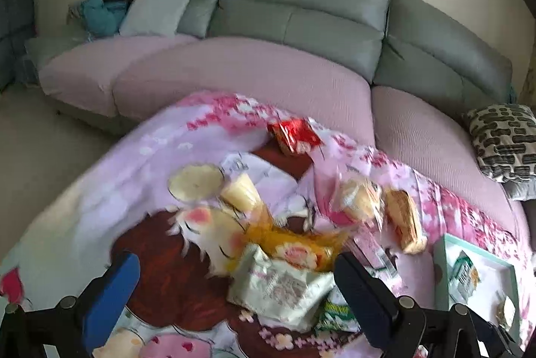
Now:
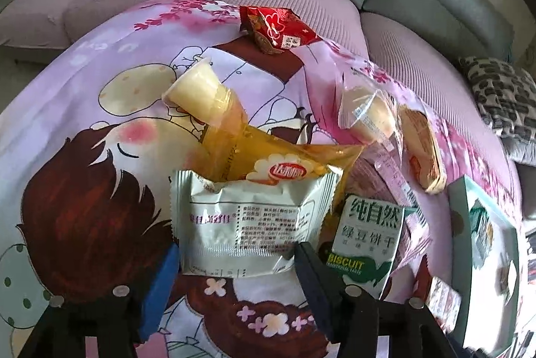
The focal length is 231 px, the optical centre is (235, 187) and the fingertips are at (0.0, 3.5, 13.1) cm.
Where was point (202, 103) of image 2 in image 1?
[244, 203]
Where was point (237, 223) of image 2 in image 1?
[271, 282]
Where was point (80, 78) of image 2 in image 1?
[149, 166]
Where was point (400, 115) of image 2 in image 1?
[384, 197]
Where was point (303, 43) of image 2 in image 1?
[312, 148]
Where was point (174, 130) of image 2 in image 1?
[223, 216]
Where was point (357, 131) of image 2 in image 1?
[348, 212]
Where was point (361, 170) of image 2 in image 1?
[345, 244]
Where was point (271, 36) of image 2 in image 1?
[289, 145]
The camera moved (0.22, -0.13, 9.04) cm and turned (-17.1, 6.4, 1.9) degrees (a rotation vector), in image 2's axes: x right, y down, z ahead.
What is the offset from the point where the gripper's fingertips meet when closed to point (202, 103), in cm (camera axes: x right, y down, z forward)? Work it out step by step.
Match in image 1: (244, 203)
Lens distortion: too large to triangulate
Estimated depth ≈ 14.7 cm
Right of the camera ≈ -2.2 cm
Down from the camera ≈ -5.7 cm
Offset = (right, down, depth) − fingertips = (-2.2, -5.7, 14.7) − (0.0, 3.5, 13.1) = (-2.2, -9.2, 1.6) cm
Between the fingers? no
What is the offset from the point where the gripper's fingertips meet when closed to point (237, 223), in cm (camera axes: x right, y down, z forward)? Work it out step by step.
Match in image 1: (271, 282)
Lens distortion: too large to triangulate
Estimated depth ≈ 10.6 cm
Right of the camera = (x − centre x) × depth / focal length = (237 − 235) × 10.6 / 231 = 0.1 cm
Down from the camera = (y − centre y) × depth / focal length = (223 − 187) × 10.6 / 231 = 1.7 cm
Offset = (right, down, depth) − fingertips = (0.1, 1.7, 10.6) − (0.0, 3.5, 13.1) = (0.1, -1.8, -2.5) cm
Between the fingers? no
